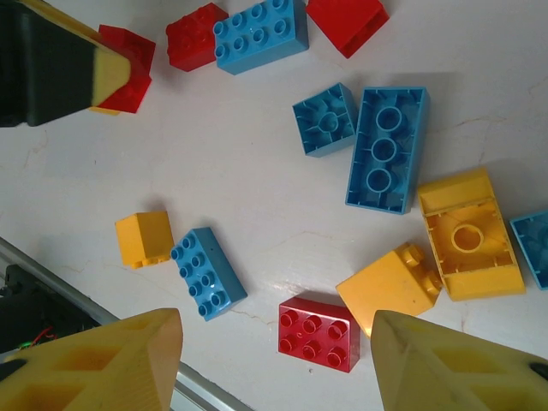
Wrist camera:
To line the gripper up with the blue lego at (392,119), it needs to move six centimetres to the right.
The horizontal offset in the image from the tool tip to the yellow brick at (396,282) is six centimetres to the right.
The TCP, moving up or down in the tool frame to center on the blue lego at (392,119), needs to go three centimetres up.
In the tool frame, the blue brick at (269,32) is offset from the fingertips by one centimetre to the left, eight centimetres up and seventeen centimetres forward.
